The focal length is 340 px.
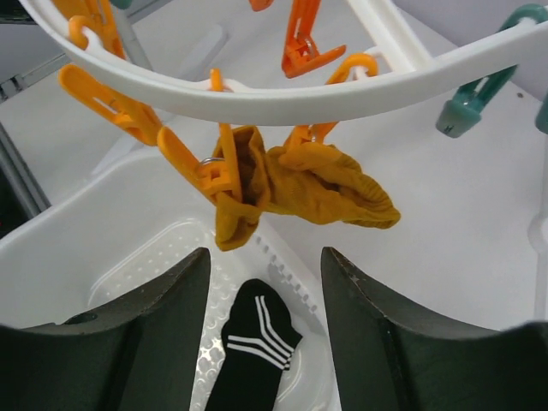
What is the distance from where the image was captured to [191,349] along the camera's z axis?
4.46 inches

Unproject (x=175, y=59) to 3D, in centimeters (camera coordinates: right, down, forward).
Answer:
(-18.1, -27.5, 61.5)

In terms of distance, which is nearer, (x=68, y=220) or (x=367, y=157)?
(x=68, y=220)

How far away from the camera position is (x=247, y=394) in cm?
39.5

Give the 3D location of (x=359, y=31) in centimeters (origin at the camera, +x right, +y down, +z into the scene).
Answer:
(15.6, -32.4, 60.9)

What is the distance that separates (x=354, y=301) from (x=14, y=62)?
85.1cm

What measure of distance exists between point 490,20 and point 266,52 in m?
0.364

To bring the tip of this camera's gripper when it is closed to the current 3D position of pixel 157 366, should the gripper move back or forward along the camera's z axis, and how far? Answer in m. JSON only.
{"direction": "back", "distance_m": 0.070}

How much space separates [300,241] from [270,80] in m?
0.294

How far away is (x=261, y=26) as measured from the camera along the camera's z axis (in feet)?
2.070

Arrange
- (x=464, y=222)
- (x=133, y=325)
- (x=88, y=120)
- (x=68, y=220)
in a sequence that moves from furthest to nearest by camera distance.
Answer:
(x=88, y=120)
(x=464, y=222)
(x=68, y=220)
(x=133, y=325)

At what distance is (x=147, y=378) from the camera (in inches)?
2.88

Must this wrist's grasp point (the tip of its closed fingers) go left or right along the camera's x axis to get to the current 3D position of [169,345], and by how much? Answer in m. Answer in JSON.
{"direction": "left", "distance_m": 0.024}

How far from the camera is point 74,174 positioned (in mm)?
538

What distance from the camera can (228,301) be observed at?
0.447 metres

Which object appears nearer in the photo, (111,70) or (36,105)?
(111,70)

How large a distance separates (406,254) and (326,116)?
1.251 ft

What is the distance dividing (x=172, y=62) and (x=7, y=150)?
1.059ft

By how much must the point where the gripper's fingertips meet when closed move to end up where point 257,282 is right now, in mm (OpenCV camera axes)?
(-18, 76, 290)

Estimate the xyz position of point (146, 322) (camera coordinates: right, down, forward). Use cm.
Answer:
(-2.7, 2.5, 7.2)

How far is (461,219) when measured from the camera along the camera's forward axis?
1.532ft

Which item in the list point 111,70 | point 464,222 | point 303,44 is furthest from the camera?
point 464,222

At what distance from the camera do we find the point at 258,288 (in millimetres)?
436

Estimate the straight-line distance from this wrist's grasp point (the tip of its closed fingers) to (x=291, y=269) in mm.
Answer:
171

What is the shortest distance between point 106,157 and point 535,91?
2.272 feet

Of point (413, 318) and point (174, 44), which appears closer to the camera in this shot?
point (413, 318)

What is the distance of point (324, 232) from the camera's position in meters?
0.473
